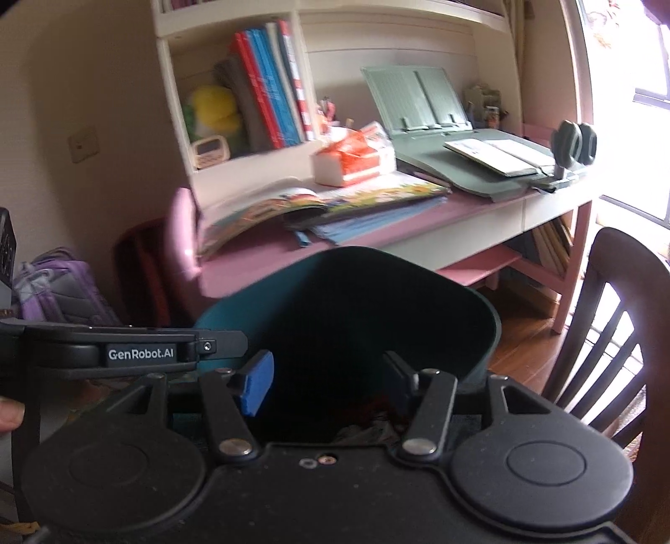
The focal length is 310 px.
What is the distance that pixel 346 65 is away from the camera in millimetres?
751

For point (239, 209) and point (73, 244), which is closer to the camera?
point (239, 209)

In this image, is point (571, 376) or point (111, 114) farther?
point (111, 114)

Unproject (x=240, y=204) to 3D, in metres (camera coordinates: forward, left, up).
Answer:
(0.515, 0.152, 0.137)

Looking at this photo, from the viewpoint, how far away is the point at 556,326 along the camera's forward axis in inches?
41.55

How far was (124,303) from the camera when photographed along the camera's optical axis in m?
0.737

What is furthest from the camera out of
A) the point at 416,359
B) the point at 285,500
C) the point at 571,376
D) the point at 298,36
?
the point at 298,36

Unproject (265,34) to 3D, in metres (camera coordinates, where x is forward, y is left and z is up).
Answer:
(0.484, 0.131, 0.519)

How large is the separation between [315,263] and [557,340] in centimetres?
119.9

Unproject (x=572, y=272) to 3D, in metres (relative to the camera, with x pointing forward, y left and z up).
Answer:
(0.915, -0.921, 0.043)

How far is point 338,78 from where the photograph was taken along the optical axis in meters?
0.761

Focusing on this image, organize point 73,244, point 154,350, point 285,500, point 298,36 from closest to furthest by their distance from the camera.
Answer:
point 285,500, point 154,350, point 298,36, point 73,244

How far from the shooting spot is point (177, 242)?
14.55 inches

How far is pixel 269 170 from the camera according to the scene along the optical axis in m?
0.636

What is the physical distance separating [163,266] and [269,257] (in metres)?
0.519

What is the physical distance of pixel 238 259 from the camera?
0.388m

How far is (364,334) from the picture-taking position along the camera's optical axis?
1.289 ft

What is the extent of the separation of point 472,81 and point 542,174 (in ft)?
2.308

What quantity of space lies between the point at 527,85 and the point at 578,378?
41.54 inches

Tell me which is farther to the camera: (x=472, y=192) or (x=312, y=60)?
(x=312, y=60)

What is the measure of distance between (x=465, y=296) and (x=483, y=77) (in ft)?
3.692

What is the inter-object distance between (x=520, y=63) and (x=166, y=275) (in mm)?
1373

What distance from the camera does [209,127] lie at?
0.589m
